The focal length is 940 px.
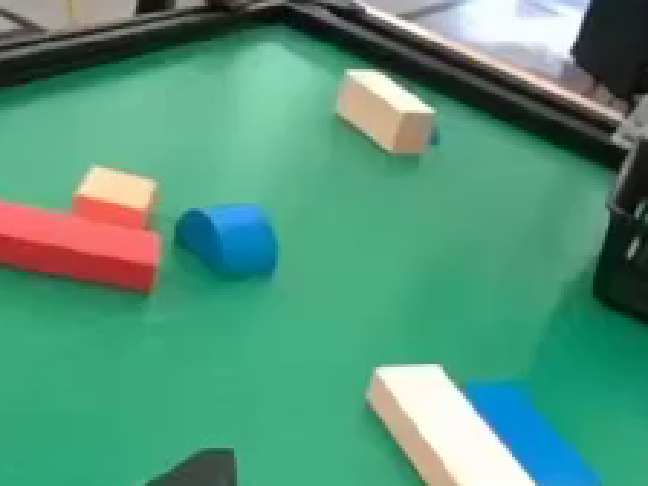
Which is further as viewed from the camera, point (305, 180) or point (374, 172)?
point (374, 172)

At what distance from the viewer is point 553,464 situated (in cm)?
32.3

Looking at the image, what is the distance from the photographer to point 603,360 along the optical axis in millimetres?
429

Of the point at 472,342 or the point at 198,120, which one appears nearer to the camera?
the point at 472,342

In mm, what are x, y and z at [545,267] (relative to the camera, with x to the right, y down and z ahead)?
(119, 14, 503)

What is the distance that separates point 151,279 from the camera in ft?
1.223

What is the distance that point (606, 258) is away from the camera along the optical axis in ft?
1.513

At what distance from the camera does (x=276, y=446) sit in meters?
0.316

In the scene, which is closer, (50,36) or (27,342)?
(27,342)

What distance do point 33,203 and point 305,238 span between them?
0.409ft

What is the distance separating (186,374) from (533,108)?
45.4 cm

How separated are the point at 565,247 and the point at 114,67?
288 mm

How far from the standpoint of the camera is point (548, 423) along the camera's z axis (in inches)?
13.52

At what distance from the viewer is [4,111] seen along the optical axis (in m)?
0.487

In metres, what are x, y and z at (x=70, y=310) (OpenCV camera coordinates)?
(-0.094, 0.026, 0.353)

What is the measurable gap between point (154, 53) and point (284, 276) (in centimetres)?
26.1

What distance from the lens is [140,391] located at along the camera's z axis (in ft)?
1.057

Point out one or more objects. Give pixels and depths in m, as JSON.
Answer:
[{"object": "blue block", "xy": [536, 446], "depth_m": 0.331}]
